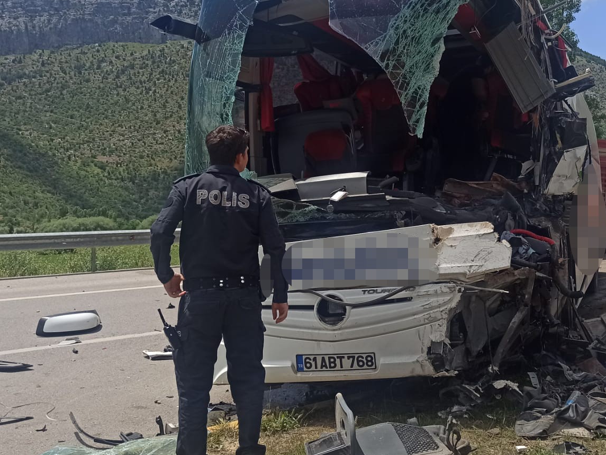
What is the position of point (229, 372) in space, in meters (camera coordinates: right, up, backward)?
(-0.36, -0.73, -4.09)

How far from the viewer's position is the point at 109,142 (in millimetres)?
49176

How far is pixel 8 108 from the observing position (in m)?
53.5

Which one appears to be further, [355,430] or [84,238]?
[84,238]

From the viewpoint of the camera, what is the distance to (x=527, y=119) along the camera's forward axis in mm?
5897

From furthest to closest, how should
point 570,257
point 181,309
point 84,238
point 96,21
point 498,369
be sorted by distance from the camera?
point 96,21 → point 84,238 → point 570,257 → point 498,369 → point 181,309

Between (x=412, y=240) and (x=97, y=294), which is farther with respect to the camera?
(x=97, y=294)

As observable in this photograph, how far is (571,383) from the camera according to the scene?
5.05 m

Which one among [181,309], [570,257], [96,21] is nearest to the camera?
[181,309]

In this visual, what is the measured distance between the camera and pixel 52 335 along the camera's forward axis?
16.6 feet

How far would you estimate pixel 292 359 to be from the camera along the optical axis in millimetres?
4824

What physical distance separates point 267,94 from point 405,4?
168 cm

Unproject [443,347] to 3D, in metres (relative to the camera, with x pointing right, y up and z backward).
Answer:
(0.83, -0.71, -4.65)

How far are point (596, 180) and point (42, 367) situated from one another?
5252 millimetres

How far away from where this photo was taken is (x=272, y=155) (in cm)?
629

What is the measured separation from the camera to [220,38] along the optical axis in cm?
555

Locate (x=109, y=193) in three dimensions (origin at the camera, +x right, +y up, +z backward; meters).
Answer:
(-10.14, 1.87, -43.02)

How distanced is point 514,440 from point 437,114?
334cm

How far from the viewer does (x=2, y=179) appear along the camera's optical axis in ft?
143

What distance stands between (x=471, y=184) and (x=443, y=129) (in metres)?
1.46

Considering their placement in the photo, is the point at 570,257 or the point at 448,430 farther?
the point at 570,257

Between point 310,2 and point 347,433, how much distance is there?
3.03 m

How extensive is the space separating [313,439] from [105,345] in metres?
4.01
